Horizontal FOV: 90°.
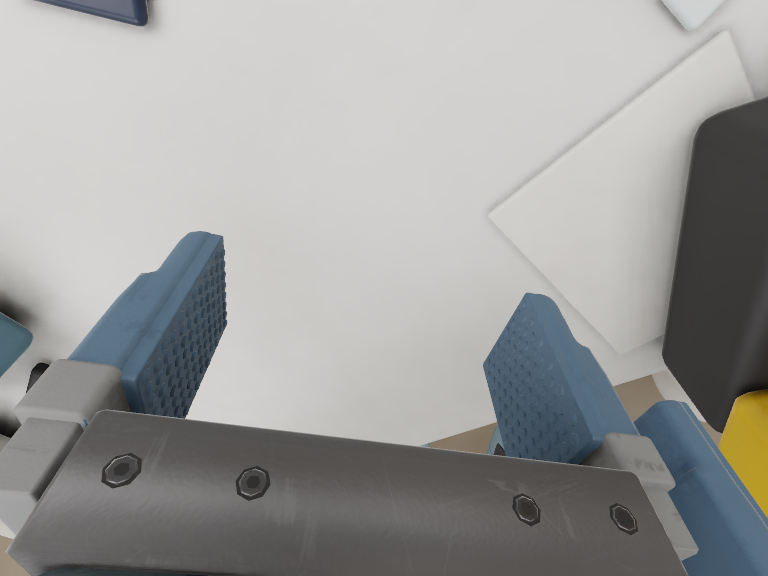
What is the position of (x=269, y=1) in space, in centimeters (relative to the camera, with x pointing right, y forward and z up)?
(-6.1, 20.5, 15.2)

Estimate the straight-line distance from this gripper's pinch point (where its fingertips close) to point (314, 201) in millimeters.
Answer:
169

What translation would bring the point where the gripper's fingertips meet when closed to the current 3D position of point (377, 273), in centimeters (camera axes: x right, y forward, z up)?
(-0.1, 18.9, 1.9)

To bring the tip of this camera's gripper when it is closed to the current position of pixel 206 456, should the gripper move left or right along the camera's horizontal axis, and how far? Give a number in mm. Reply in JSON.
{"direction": "left", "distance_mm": 22}

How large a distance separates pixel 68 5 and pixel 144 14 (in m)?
0.036

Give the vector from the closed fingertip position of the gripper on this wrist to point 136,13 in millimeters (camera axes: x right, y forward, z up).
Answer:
(-124, 69, 149)

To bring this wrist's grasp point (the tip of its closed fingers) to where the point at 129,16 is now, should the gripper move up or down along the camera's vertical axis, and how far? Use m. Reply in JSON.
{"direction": "up", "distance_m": 0.148}

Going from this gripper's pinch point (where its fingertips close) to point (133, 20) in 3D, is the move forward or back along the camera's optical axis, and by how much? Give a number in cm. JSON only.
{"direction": "forward", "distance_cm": 7.1}

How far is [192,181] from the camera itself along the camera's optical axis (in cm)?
26.9

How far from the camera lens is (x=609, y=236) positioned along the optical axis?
0.954ft

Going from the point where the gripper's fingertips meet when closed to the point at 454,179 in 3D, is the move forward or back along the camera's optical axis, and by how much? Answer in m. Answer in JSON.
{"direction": "forward", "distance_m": 0.137}

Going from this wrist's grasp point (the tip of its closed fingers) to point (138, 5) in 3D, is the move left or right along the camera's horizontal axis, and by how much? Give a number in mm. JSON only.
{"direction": "left", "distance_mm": 122}

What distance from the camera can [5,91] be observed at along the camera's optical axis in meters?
0.232

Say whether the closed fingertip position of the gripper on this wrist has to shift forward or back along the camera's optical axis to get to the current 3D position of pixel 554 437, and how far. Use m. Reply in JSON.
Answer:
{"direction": "back", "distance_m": 0.033}

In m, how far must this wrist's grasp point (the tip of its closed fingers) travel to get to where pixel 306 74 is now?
0.168

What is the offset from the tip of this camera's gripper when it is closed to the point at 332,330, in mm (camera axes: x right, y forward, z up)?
(-44, 231, -33)

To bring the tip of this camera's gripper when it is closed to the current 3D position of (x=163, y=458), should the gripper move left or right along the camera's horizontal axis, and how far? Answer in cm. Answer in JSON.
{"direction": "left", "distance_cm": 2.8}

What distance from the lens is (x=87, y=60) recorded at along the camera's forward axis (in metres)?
0.222
